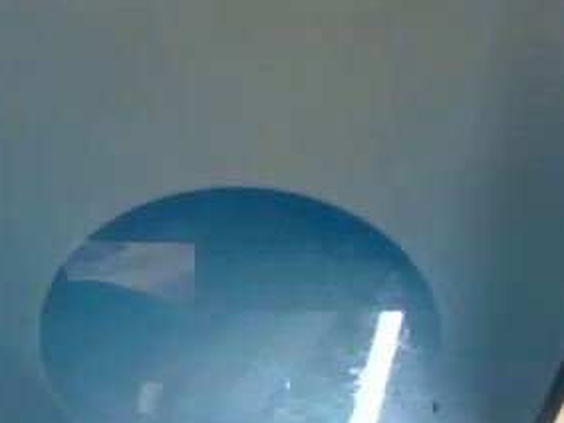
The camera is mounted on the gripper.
How far into the scene is pixel (229, 350), counting from the camera, in centimeters? A rough figure will do. Answer in a sentence.

The distance from the camera to pixel (229, 350) is 7 cm.

How much is the distance from pixel (443, 344) to pixel (360, 388), in centimeters? A rough figure will do. Answer in a sentence.

distance from pixel (443, 344) to pixel (360, 388) is roughly 1 cm

Could you tell me how far apart pixel (443, 396) and pixel (231, 235) really are, in centimeters? A rough figure will do. Answer in a sentence.

The direct distance between pixel (443, 396) and pixel (231, 235) works out to 3 cm.

Tell me how far into the scene pixel (443, 396) sits, measured from the camera. Report lengths in centimeters. A rough figure will do. Answer in a sentence.

The distance between the lens and pixel (443, 396) is 7 cm.

Guess how far pixel (183, 255) is from the lens. Report lengths in centimeters. A rough figure will do. Answer in a sentence.

The distance between the lens and pixel (183, 255) is 6 cm.

Give me the depth of pixel (231, 235). Report lengths in centimeters. A rough figure will do. Answer in a sentence.

Pixel (231, 235) is at a depth of 6 cm.

Please estimate how far pixel (503, 350) lies from pixel (183, 255). Report lengths in centimeters. A rough figure will do. Answer in a sentence.

Between pixel (503, 350) and pixel (183, 255), the distance is 4 cm.

